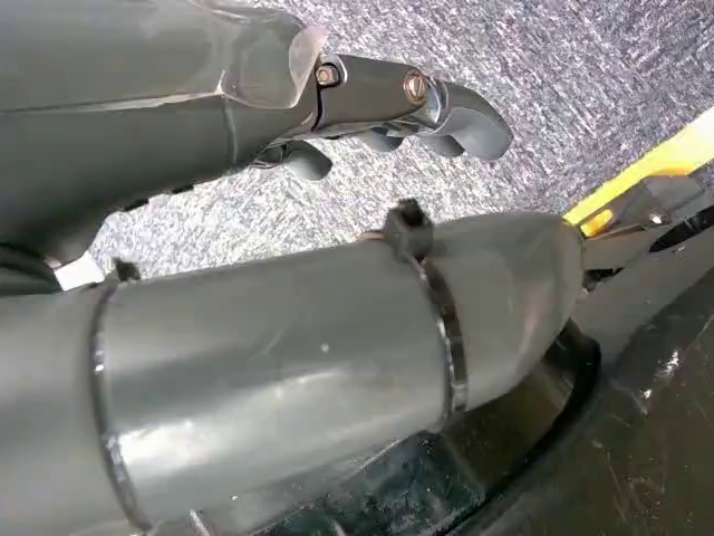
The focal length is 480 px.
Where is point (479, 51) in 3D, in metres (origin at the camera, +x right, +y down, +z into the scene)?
(0.147, -0.260, 0.565)

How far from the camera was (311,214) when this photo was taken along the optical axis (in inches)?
29.59

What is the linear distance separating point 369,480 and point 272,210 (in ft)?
2.399

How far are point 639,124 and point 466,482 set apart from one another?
532 mm

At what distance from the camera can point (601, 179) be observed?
0.523 m

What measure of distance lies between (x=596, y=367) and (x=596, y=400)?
1.4 centimetres

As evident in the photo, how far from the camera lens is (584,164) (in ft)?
1.736

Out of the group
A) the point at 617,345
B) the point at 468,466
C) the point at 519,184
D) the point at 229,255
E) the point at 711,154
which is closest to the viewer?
the point at 468,466

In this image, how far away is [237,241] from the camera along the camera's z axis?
33.42 inches

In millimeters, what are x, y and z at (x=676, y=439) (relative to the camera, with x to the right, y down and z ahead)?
(64, 34, 91)

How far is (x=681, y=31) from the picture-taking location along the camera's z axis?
1.495ft

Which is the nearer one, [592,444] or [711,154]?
[592,444]

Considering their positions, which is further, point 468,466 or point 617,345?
point 617,345

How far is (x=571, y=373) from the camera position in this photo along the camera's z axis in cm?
10.3

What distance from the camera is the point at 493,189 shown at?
1.938 ft

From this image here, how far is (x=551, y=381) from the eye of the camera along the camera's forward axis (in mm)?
99

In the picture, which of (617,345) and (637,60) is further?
(637,60)

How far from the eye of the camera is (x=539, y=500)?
0.080 meters

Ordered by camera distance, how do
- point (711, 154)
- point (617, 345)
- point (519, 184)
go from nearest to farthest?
point (617, 345) → point (711, 154) → point (519, 184)

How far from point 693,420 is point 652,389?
0.011m

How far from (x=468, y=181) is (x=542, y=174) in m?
0.094

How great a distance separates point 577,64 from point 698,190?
187mm

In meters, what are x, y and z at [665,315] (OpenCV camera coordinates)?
(0.074, 0.011, 0.110)
